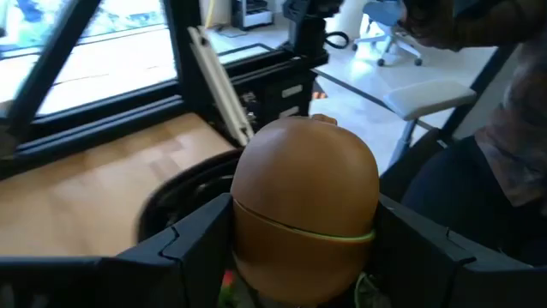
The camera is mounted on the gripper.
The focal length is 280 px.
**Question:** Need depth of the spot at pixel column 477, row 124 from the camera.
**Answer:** approximately 754 millimeters

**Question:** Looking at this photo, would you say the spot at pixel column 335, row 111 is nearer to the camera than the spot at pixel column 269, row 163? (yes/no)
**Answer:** no

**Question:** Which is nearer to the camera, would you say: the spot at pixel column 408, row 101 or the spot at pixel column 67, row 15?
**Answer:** the spot at pixel column 67, row 15

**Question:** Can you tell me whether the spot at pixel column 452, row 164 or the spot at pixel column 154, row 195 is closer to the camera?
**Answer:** the spot at pixel column 154, row 195

